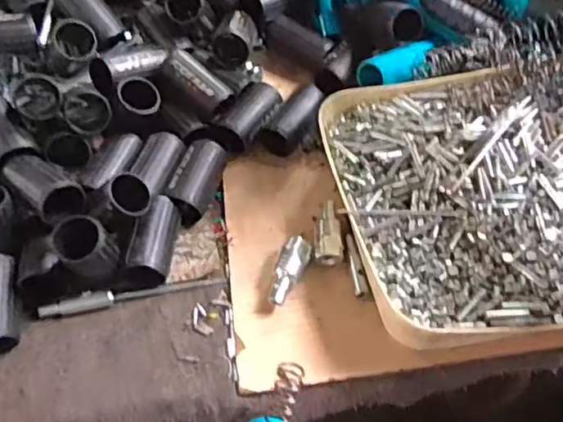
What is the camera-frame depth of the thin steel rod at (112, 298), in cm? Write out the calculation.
Edge pixels: (38, 317), (224, 278)
Actual span across the line of sight ≈ 13.6 cm
Span in pixels = √((224 - 38)² + (317 - 278)²) = 190 px
Focal length ≈ 590 px
Distance from the camera = focal length × actual span / span in pixels = 590 × 13.6 / 190 = 42.2 cm
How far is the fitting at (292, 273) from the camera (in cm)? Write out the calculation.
Edge pixels: (306, 239), (270, 300)
Actual span across the line of sight ≈ 5.1 cm
Span in pixels = √((306 - 270)² + (300 - 239)²) = 71 px
Distance from the camera = focal length × actual span / span in pixels = 590 × 5.1 / 71 = 42.4 cm
